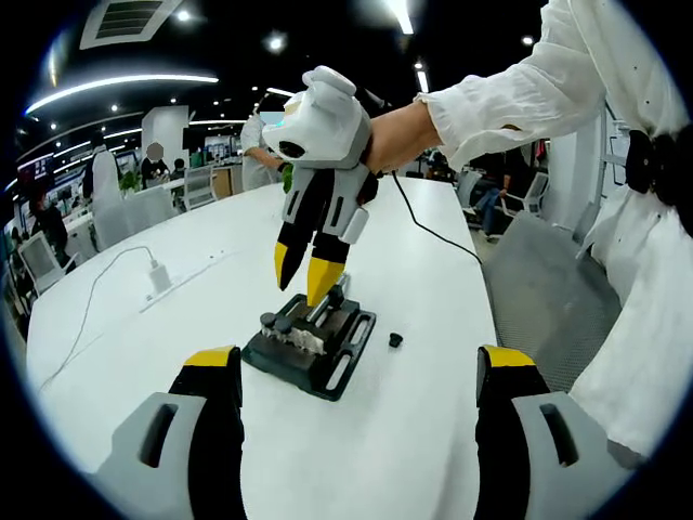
1. is point (x=315, y=151) more distant from the lens than point (x=249, y=199)
[A] No
[B] Yes
A
2. is point (x=429, y=313) more distant from the lens than point (x=214, y=111)
[A] No
[B] Yes
A
3. is point (x=396, y=196) more distant from the lens than point (x=369, y=315)
[A] Yes
[B] No
A
4. Estimate how far from the lens point (x=393, y=195) is.
[A] 816 millimeters
[B] 358 millimeters
[C] 1233 millimeters
[D] 540 millimeters
C
